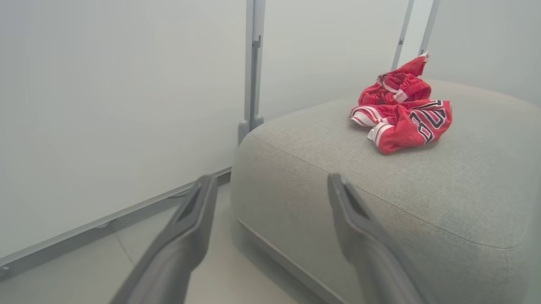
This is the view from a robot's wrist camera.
- Point to the seat.
- (x=424, y=196)
- If I drew a straight line from the spot at (x=58, y=282) to the spot at (x=20, y=131), how long would it be? (Unit: cm) A rough figure will do. Spell it out.
- Thirty-two centimetres
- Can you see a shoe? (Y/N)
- N
- Say the depth of the spot at (x=102, y=65). (Unit: cm) A rough figure will do. Spell it out.
- Fifty-four centimetres
